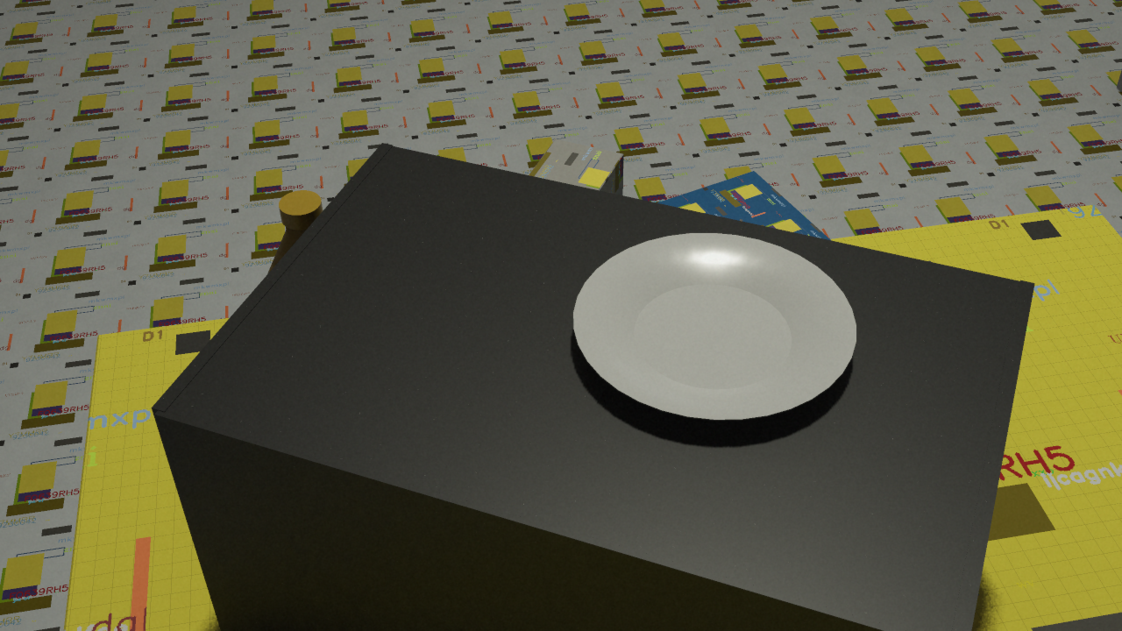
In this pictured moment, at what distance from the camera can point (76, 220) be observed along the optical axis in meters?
2.473

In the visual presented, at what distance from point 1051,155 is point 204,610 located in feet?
6.980

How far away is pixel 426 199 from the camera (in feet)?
2.934

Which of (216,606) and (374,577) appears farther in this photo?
(216,606)

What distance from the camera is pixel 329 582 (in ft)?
2.583

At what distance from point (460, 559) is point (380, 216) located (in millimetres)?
265

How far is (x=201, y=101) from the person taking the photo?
2.785 meters

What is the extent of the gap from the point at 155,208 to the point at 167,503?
63.03 inches

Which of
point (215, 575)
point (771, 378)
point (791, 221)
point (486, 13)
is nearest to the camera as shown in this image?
point (771, 378)

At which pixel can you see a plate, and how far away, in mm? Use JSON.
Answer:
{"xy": [714, 326], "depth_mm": 786}

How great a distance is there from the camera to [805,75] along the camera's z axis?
2830mm

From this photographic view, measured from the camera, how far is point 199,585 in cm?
95.0

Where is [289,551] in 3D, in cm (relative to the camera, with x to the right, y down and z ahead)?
(-16.2, 14.1, 78.2)

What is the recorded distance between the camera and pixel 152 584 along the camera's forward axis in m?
0.951

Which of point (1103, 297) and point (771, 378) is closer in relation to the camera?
point (771, 378)

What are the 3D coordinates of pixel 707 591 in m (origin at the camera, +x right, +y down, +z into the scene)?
(0.074, 0.138, 0.657)

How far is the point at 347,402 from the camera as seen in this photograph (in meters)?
0.747

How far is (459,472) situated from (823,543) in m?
0.195
